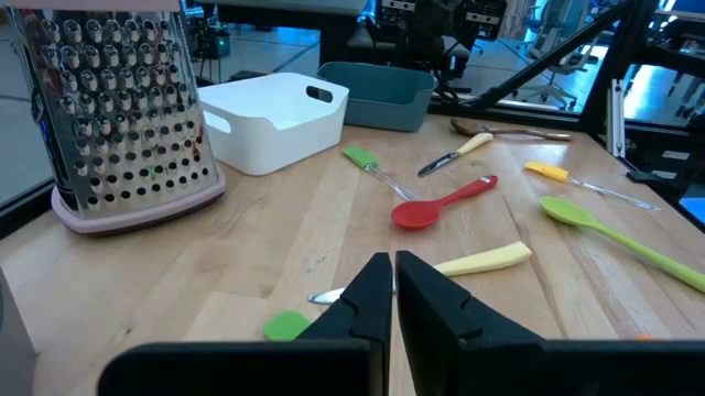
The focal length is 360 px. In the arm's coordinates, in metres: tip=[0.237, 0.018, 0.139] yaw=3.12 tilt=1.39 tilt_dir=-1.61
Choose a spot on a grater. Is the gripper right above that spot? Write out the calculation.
Grater: at (116, 110)
Where the gripper would land: below the picture
Error right in the picture ≈ -0.202 m
Error up in the picture ≈ 0.201 m
Picture right, in the arm's axes = (cos(yaw), sin(yaw)) = (cos(3.12), sin(3.12)) = (-1.000, 0.022)
Picture up, in the arm's axes = (-sin(yaw), cos(yaw)) = (-0.022, -1.000)
Move = error right · picture right + error up · picture up = -0.202 · (-1.000, 0.022) + 0.201 · (-0.022, -1.000) = (0.198, -0.205) m
Goal = tip + move = (0.237, 0.018) + (0.198, -0.205) = (0.435, -0.187) m
Length of the move = √(0.198² + (-0.205)²) = 0.285 m
Lined up (within 0.02 m)? 0.285 ≥ 0.02, so no
